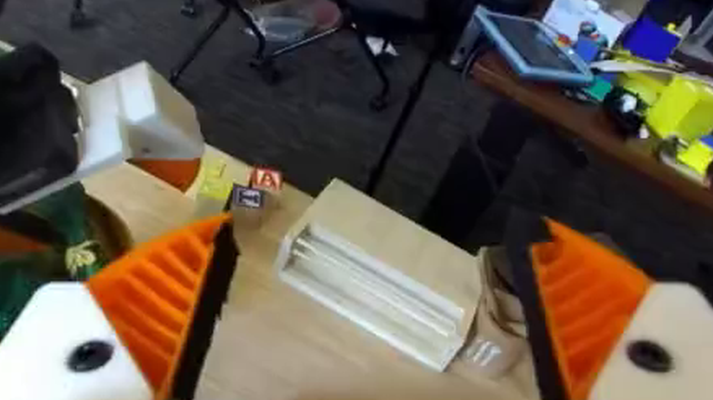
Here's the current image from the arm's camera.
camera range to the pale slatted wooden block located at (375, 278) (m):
0.6
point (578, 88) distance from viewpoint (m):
1.1
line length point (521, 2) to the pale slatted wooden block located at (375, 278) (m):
1.1
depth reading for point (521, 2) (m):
1.4
